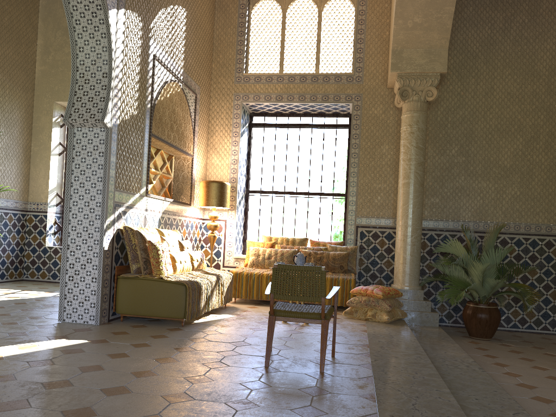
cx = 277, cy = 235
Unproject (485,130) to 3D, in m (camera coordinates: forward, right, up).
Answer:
(11.42, 4.92, 2.50)

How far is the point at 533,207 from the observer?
36.8 ft

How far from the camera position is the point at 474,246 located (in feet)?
34.2

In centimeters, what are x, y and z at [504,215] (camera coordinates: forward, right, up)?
(1131, 533, 46)

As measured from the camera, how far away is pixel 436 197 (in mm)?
11562

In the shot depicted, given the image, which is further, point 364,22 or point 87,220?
point 364,22

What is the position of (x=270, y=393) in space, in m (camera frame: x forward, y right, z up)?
(4.64, -0.08, -1.53)

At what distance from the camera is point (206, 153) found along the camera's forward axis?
12404 mm

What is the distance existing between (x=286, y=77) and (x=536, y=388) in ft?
29.3

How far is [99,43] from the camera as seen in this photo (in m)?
7.51

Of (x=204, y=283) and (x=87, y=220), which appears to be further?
(x=204, y=283)

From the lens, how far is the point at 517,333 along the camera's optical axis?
433 inches

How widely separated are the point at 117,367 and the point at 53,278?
9.01 meters

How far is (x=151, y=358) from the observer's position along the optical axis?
18.7 feet

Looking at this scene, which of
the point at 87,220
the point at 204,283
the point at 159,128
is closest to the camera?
the point at 87,220

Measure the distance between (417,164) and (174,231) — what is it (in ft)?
18.2

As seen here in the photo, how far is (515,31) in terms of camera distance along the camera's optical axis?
1135cm

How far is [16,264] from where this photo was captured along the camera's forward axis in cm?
1296

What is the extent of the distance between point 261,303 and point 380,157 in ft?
15.1

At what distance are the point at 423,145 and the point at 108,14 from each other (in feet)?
22.8

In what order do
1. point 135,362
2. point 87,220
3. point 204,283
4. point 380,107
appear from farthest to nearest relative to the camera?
point 380,107 > point 204,283 > point 87,220 > point 135,362

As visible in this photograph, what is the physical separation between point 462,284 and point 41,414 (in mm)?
7991

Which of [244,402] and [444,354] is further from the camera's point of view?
[444,354]
